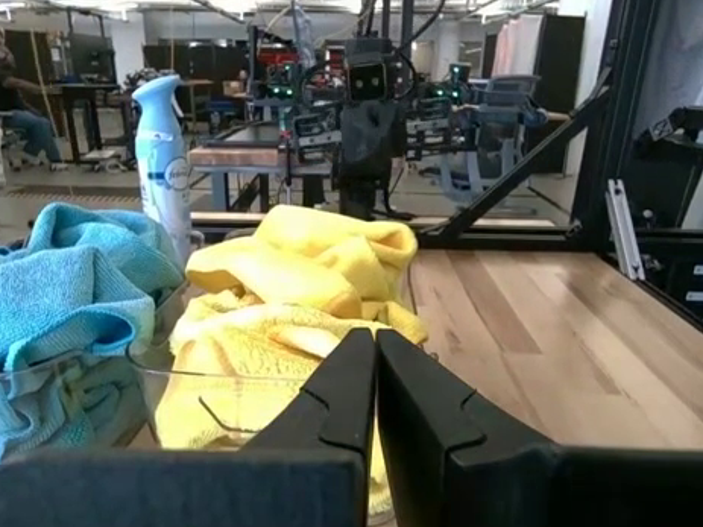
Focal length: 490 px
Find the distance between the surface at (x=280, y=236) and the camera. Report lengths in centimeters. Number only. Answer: 40.8
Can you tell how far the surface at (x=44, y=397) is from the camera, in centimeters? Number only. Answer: 27.0
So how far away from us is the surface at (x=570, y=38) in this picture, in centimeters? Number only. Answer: 386.7
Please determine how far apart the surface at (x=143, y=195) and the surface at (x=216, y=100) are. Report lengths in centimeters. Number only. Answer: 389.1
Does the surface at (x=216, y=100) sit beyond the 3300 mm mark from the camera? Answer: Yes
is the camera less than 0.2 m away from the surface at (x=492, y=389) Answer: No
